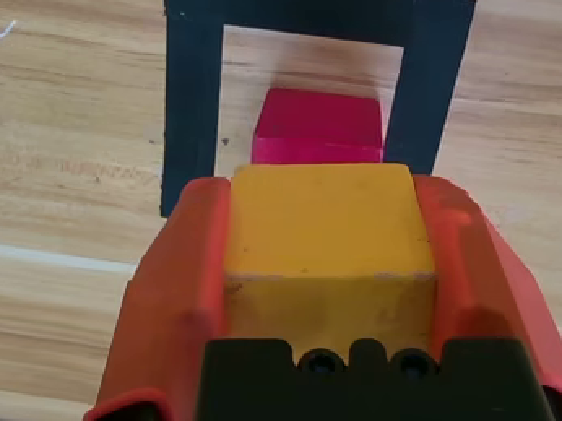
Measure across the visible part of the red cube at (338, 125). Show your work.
True size ≈ 4.0 cm
Edges: (257, 125), (382, 125)
Size in pixels = 382 - 257 = 125 px
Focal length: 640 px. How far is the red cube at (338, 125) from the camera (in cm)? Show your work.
Depth = focal length · true size / size in pixels = 640 · 4.0 / 125 = 20.5 cm
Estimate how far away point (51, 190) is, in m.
0.257
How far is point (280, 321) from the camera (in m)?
0.124
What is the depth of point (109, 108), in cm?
23.7
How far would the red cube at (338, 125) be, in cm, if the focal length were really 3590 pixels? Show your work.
Depth = focal length · true size / size in pixels = 3590 · 4.0 / 125 = 114.9 cm
